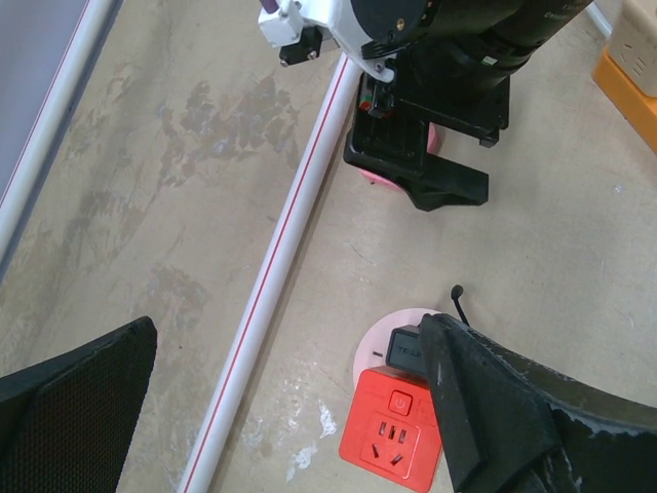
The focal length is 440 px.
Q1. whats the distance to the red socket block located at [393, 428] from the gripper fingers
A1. approximately 6.4 inches

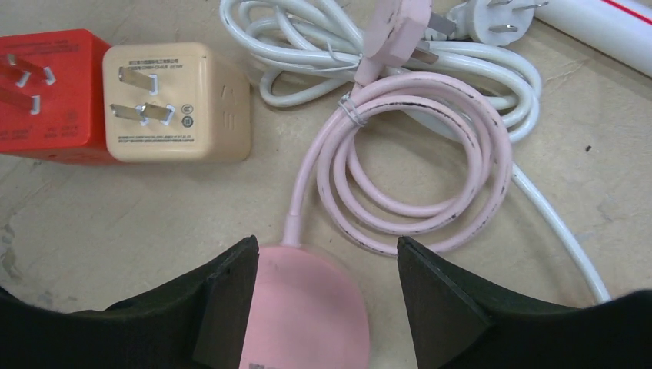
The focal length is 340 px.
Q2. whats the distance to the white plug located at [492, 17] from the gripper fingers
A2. approximately 5.8 inches

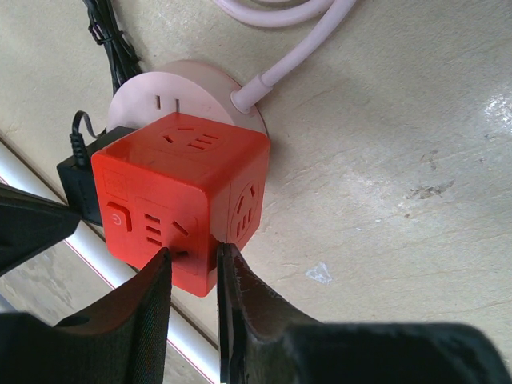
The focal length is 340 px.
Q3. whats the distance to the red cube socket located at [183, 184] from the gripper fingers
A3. approximately 1.4 inches

